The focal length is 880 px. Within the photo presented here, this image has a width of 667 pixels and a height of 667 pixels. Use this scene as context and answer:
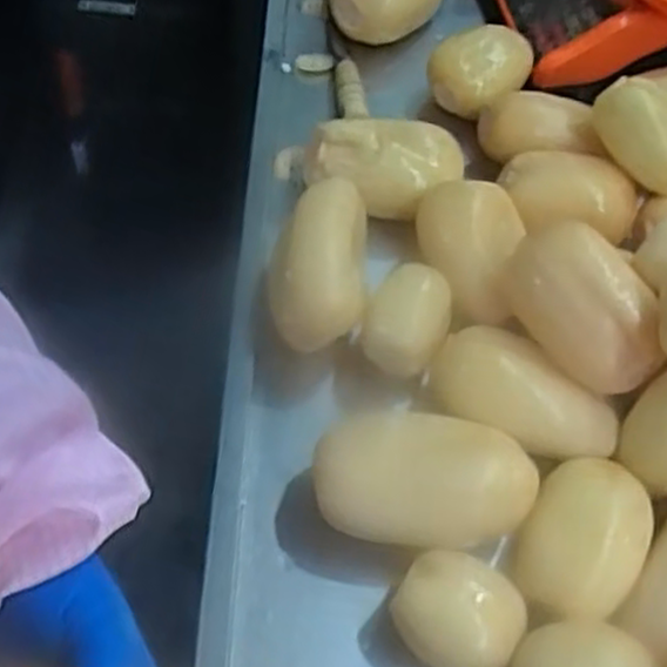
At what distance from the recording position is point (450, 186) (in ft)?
2.20

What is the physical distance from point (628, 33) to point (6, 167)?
0.96 metres

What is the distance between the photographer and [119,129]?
4.419 ft

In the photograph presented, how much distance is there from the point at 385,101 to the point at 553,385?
0.39 m

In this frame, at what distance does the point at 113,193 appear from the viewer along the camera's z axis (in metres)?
1.40

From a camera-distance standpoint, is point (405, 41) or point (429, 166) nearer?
point (429, 166)

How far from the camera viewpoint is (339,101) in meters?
0.81

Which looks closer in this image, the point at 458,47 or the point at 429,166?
the point at 429,166

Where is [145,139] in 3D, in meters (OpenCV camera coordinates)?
(-0.298, -0.308, 1.368)

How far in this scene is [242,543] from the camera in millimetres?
561

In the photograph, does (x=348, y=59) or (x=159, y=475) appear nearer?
(x=348, y=59)

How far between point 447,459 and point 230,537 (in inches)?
5.62

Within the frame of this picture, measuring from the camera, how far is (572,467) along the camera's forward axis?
0.57 meters

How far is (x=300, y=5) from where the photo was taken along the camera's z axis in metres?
0.87

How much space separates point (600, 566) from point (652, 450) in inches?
3.54

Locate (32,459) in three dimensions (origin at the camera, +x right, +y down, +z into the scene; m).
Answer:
(-0.132, 0.055, 0.389)

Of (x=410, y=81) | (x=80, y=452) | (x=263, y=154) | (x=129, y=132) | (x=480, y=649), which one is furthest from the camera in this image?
(x=129, y=132)

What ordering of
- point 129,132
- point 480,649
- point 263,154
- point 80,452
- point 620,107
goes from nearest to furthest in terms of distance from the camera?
point 80,452 < point 480,649 < point 620,107 < point 263,154 < point 129,132

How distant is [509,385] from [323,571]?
0.573 ft

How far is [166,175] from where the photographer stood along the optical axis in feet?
4.62

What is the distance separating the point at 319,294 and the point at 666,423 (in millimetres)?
236

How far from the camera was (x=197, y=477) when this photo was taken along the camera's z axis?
1.46m

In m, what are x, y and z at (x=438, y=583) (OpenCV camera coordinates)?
(0.059, 0.141, 0.514)
